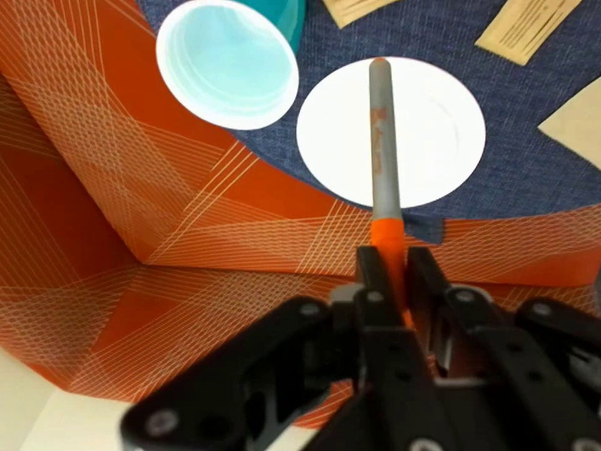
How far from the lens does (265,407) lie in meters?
0.103

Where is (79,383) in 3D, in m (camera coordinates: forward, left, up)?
(1.111, 0.528, -0.379)

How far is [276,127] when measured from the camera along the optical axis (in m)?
0.496

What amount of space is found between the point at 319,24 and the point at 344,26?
0.072 feet

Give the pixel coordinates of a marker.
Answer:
(384, 144)

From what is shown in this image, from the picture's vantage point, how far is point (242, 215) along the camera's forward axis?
1.026m

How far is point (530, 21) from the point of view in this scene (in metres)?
0.361

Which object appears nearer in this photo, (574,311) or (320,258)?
(574,311)

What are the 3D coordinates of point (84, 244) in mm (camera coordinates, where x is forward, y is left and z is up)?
(1067, 496, -44)

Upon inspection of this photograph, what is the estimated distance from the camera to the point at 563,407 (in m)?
0.077

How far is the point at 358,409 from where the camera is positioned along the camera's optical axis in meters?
0.088

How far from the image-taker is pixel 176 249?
1172 mm

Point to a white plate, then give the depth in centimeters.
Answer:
(436, 138), 46.4 centimeters

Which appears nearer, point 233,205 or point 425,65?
point 425,65

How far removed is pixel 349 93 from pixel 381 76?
9.78 inches

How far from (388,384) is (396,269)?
85 mm

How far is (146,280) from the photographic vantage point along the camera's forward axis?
1.220 meters

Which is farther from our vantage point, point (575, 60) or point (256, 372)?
point (575, 60)

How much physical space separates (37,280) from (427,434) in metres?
1.067
